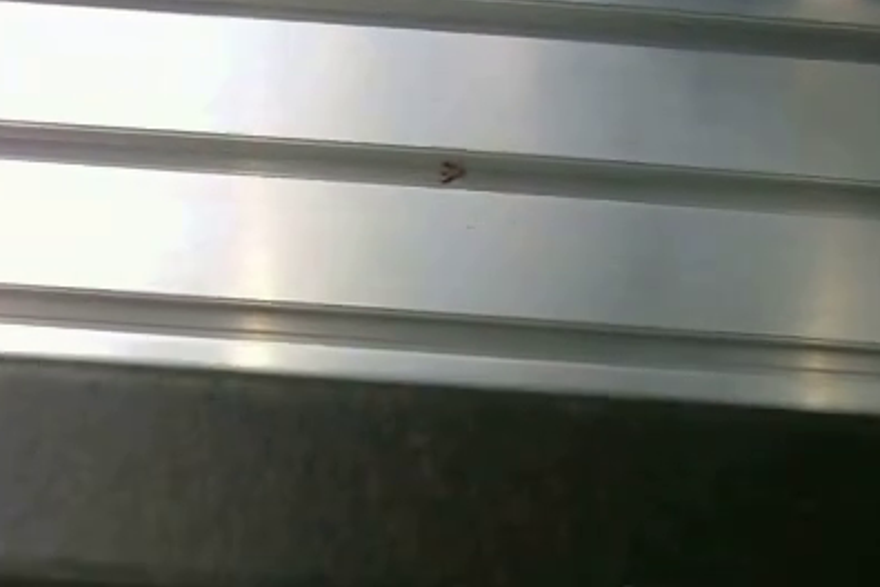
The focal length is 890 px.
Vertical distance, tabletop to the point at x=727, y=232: 0 cm
